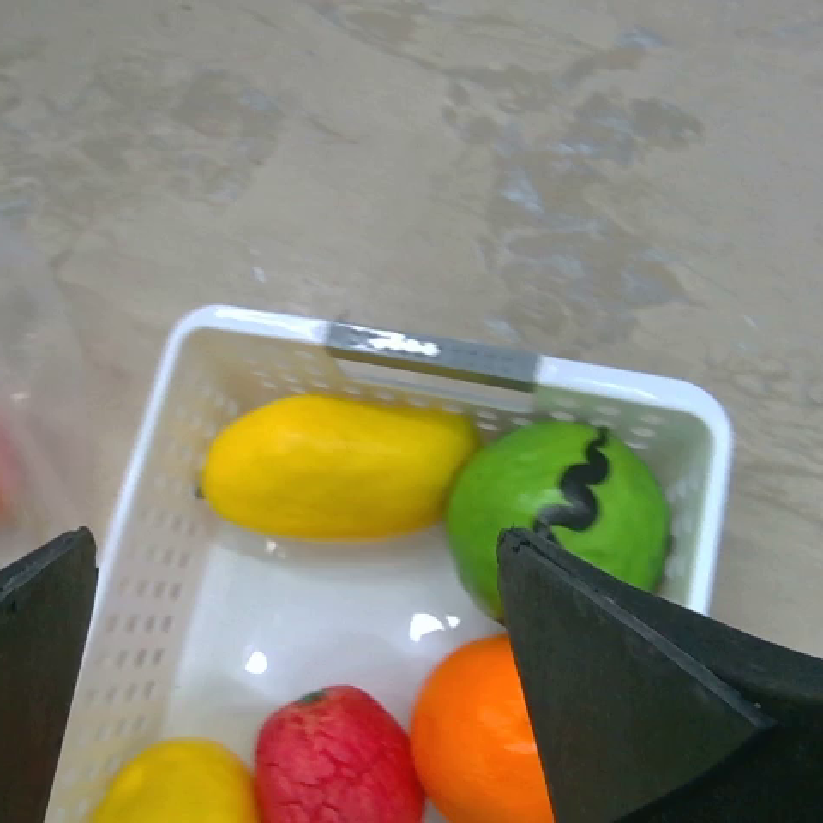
Q: In the displayed image, does the orange near (475, 753) lie down or up relative to the black squiggle near (576, 513)?
A: down
Q: Answer left or right: which side of the hand is the orange near (475, 753) on in the photo?
A: right
Q: As seen from the wrist camera, should the black squiggle near (576, 513) be pushed left or right so that it lines up with the gripper?
A: left
